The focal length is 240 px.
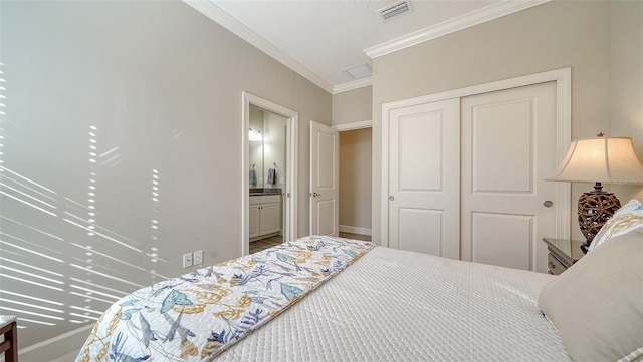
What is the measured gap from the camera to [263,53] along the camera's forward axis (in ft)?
9.08

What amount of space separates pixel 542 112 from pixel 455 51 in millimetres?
993

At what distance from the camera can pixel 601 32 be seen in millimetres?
1863

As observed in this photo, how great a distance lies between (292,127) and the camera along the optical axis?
326cm

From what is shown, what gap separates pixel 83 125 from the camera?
59.9 inches

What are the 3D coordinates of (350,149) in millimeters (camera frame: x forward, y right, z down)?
(5336, 645, -702)

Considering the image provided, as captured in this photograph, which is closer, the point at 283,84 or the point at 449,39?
the point at 449,39

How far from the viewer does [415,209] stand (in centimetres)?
266

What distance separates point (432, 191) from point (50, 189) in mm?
3036

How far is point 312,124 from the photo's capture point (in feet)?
11.2

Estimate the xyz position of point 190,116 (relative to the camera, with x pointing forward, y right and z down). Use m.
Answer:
(2.07, -1.15, -0.56)

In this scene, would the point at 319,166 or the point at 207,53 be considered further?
the point at 319,166

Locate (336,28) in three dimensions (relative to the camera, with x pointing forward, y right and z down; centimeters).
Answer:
(251, 15, -162)

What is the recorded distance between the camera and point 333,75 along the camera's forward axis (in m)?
3.55

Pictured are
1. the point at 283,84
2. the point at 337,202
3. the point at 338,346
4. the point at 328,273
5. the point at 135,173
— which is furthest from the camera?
the point at 337,202

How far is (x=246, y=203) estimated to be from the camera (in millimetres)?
2549

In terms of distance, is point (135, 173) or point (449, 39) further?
point (449, 39)

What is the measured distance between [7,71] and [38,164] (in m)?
0.51

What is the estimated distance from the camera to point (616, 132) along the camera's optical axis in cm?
174

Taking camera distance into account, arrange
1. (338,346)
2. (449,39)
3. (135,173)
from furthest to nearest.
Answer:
(449,39), (135,173), (338,346)

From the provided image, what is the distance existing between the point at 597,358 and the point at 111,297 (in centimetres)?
238

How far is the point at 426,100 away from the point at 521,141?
3.14ft

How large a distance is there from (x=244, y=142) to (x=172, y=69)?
2.84 feet
